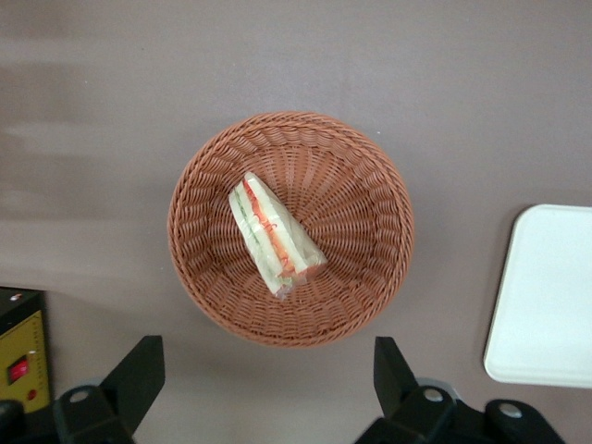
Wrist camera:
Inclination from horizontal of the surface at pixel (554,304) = 0 deg
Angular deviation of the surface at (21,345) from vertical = 1 deg
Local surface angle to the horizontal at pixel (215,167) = 62 deg
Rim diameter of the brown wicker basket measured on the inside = 0.274 m
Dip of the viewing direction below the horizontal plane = 76 deg
